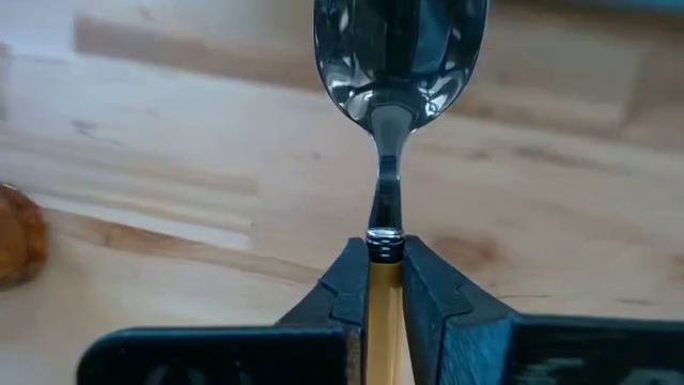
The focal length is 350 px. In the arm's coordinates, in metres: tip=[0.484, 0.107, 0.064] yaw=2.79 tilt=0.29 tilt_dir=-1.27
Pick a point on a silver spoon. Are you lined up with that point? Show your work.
Silver spoon: at (398, 46)
Spot straight below the gripper: (393, 212)
Offset right in the picture ≈ 0.003 m
Offset up in the picture ≈ 0.061 m
Picture right, in the arm's axes = (cos(yaw), sin(yaw)) = (cos(2.79), sin(2.79)) = (-0.939, 0.344)
Picture up, in the arm's axes = (-sin(yaw), cos(yaw)) = (-0.344, -0.939)
Move = offset right · picture right + offset up · picture up = 0.003 · (-0.939, 0.344) + 0.061 · (-0.344, -0.939) = (-0.024, -0.056) m
Target = tip + move = (0.484, 0.107) + (-0.024, -0.056) = (0.460, 0.051) m
Length of the move = √((-0.024)² + (-0.056)²) = 0.061 m
Lined up (within 0.02 m)? 0.061 ≥ 0.02, so no
